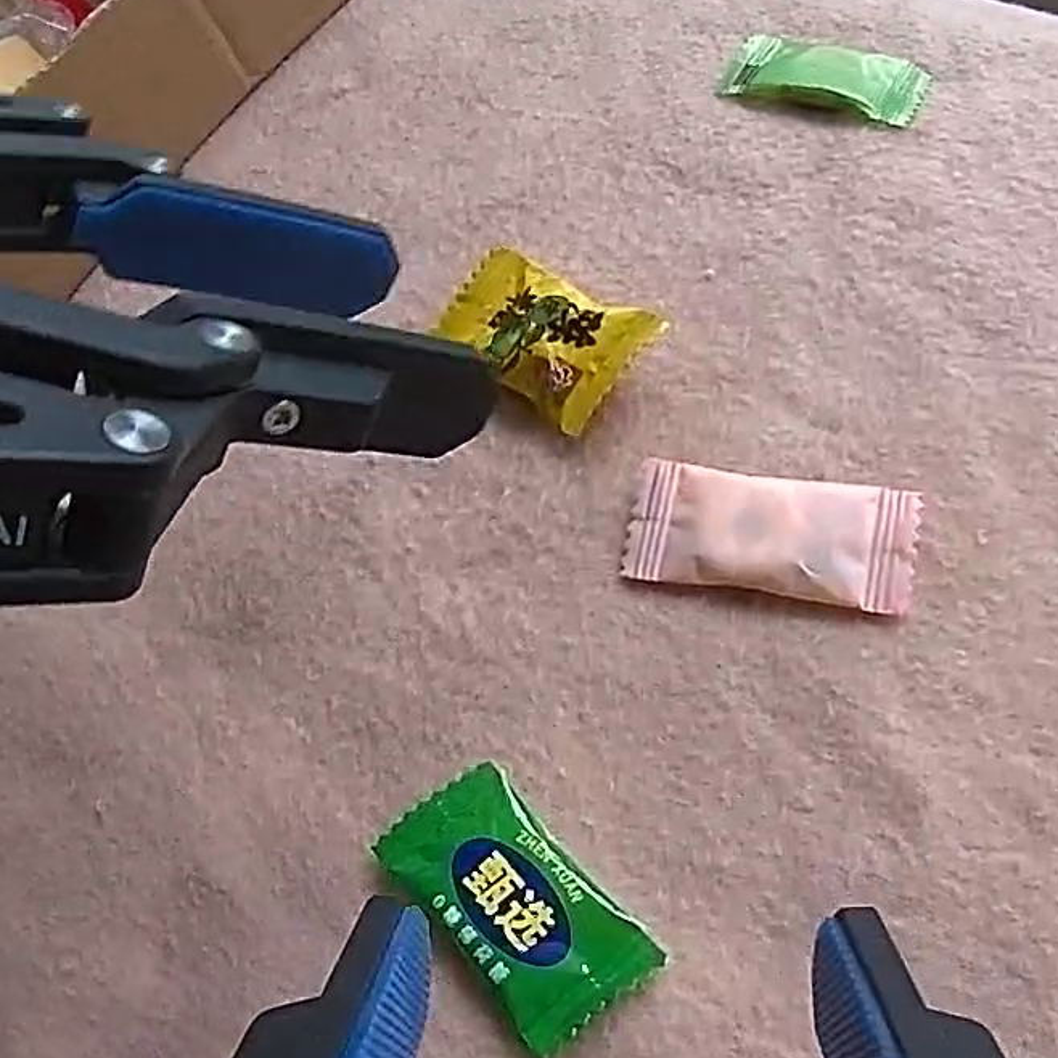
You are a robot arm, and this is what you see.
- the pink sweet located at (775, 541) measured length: 1.9 inches
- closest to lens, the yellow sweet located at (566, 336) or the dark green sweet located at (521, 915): the dark green sweet
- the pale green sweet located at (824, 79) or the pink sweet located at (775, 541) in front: the pink sweet
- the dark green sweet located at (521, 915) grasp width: 0.9 inches
